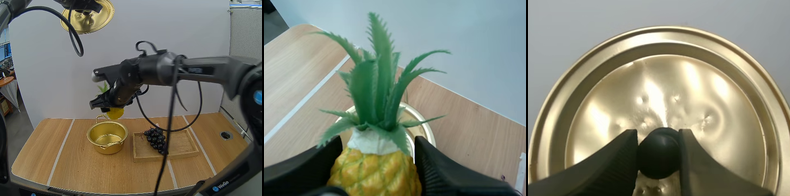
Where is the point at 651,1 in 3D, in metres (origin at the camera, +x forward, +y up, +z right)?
(0.288, 0.131, -0.011)

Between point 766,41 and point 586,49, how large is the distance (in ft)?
0.920

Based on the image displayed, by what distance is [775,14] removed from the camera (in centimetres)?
32.5

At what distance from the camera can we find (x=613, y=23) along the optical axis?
292 mm

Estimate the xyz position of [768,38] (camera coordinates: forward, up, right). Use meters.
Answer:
(0.341, 0.099, 0.183)

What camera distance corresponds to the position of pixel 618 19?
0.291 meters

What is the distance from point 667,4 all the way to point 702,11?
0.053 m

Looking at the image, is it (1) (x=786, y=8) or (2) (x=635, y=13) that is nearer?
(2) (x=635, y=13)

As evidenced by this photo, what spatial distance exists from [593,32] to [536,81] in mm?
101

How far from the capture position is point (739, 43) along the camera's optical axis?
0.332 m

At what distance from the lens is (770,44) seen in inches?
13.63

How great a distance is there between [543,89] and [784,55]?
0.387 metres

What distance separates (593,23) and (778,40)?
29.5 centimetres

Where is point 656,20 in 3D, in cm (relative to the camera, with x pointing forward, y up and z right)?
(29.9, 10.8, -0.4)

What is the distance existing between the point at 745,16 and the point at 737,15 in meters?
0.013

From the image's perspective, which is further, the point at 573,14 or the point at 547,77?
the point at 547,77

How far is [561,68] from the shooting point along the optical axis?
305 mm

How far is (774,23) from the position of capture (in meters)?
0.331

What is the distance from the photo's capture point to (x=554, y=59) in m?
0.300

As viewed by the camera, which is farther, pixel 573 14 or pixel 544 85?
pixel 544 85

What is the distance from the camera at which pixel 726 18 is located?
0.314 m
